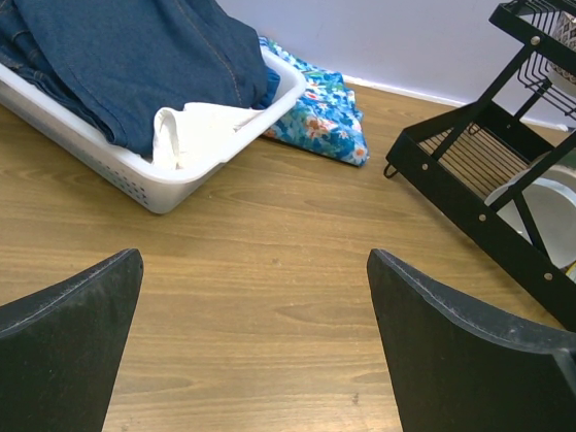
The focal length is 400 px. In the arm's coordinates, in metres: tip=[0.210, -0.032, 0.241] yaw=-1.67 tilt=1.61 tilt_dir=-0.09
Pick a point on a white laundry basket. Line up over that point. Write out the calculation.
White laundry basket: pixel (134, 174)
Where the gripper would land: (181, 422)
Error right in the image ≈ -0.073 m
Error up in the image ≈ 0.162 m
Image right, in the arm's axes = (cos(yaw), sin(yaw)) = (cos(-1.67), sin(-1.67)) = (-0.099, -0.995)
Image up, in the arm's axes = (-sin(yaw), cos(yaw)) = (0.995, -0.099)
Move = error right × image right + error up × image up = -0.073 × (-0.099, -0.995) + 0.162 × (0.995, -0.099) = (0.168, 0.057) m
Target = tip + move = (0.210, -0.032) + (0.168, 0.057) = (0.378, 0.025) m
Length of the move = √(0.168² + 0.057²) = 0.177 m
Lined up before moving (within 0.02 m)? 0.177 ≥ 0.02, so no
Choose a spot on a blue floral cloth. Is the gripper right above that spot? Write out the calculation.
Blue floral cloth: pixel (324, 123)
Where the gripper would land: (181, 422)
Error right in the image ≈ 0.132 m
Error up in the image ≈ 0.366 m
Image right, in the arm's axes = (cos(yaw), sin(yaw)) = (cos(-1.67), sin(-1.67)) = (-0.099, -0.995)
Image up, in the arm's axes = (-sin(yaw), cos(yaw)) = (0.995, -0.099)
Move = error right × image right + error up × image up = 0.132 × (-0.099, -0.995) + 0.366 × (0.995, -0.099) = (0.351, -0.168) m
Target = tip + move = (0.210, -0.032) + (0.351, -0.168) = (0.561, -0.200) m
Length of the move = √(0.351² + (-0.168)²) = 0.389 m
Lined up (within 0.02 m)? 0.389 ≥ 0.02, so no
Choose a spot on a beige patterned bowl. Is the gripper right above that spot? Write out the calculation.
Beige patterned bowl: pixel (573, 32)
Where the gripper would land: (181, 422)
Error right in the image ≈ 0.298 m
Error up in the image ≈ 0.293 m
Image right, in the arm's axes = (cos(yaw), sin(yaw)) = (cos(-1.67), sin(-1.67)) = (-0.099, -0.995)
Image up, in the arm's axes = (-sin(yaw), cos(yaw)) = (0.995, -0.099)
Move = error right × image right + error up × image up = 0.298 × (-0.099, -0.995) + 0.293 × (0.995, -0.099) = (0.262, -0.326) m
Target = tip + move = (0.210, -0.032) + (0.262, -0.326) = (0.472, -0.358) m
Length of the move = √(0.262² + (-0.326)²) = 0.418 m
Lined up (within 0.02 m)? 0.418 ≥ 0.02, so no
